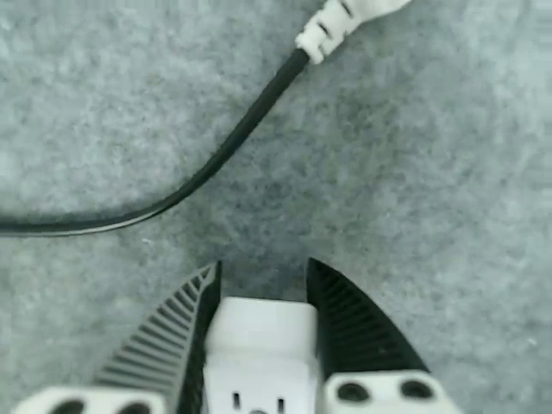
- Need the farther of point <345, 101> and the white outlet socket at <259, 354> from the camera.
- Point <345, 101>
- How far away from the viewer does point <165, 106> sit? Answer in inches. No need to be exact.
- 4 inches
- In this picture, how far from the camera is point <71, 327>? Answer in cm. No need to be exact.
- 12 centimetres
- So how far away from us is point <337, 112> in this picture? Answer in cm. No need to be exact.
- 12 centimetres
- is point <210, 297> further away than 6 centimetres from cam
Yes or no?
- Yes
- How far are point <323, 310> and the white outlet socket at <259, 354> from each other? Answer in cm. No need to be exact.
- 2 centimetres
